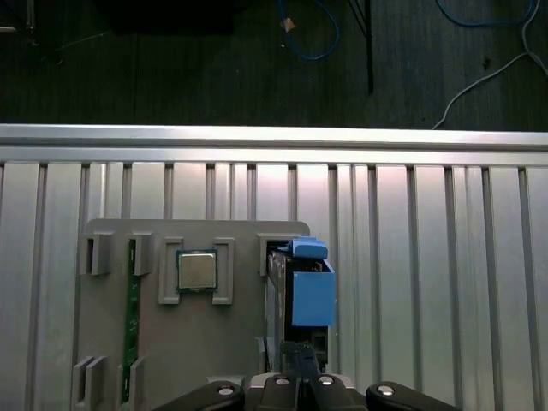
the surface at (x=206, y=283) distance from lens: 29.7 centimetres
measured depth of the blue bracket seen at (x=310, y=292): 16.5 centimetres
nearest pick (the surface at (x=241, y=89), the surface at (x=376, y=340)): The surface at (x=376, y=340)
